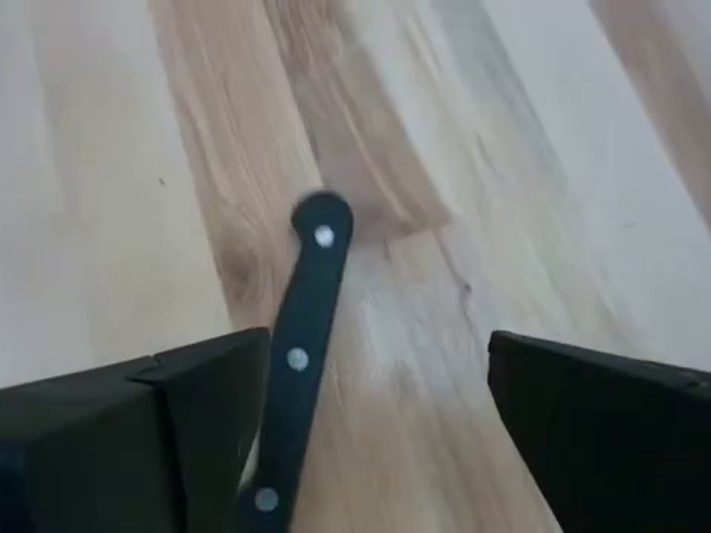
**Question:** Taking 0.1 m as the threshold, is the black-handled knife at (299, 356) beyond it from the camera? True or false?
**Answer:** True.

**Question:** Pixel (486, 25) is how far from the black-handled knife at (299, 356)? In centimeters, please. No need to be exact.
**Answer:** 15 cm.

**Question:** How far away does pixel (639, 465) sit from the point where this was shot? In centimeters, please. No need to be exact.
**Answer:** 7 cm.

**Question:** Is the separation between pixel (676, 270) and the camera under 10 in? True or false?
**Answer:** True.

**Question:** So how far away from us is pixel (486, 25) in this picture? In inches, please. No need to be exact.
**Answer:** 8 in.

